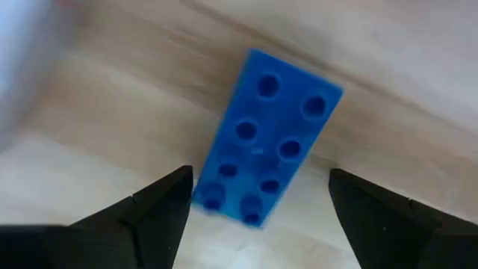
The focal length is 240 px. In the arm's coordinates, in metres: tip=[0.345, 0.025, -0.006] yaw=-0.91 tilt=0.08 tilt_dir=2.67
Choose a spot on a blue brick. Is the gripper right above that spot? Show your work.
Blue brick: pixel (265, 138)
Going straight down, the gripper lands at: (262, 176)
Gap right in the image ~ 0.000 m
Gap up in the image ~ 0.023 m
Image right, in the arm's axes = (cos(yaw), sin(yaw)) = (cos(-0.91), sin(-0.91)) = (0.614, -0.790)
Image up, in the arm's axes = (-sin(yaw), cos(yaw)) = (0.790, 0.614)
Move = gap right * image right + gap up * image up = 0.000 * (0.614, -0.790) + 0.023 * (0.790, 0.614) = (0.018, 0.014) m
New position = tip + move = (0.345, 0.025) + (0.018, 0.014) = (0.363, 0.039) m
Length of the move = sqrt(0.018**2 + 0.014**2) = 0.023 m
Lined up (within 0.02 m)? 0.023 >= 0.02, so no
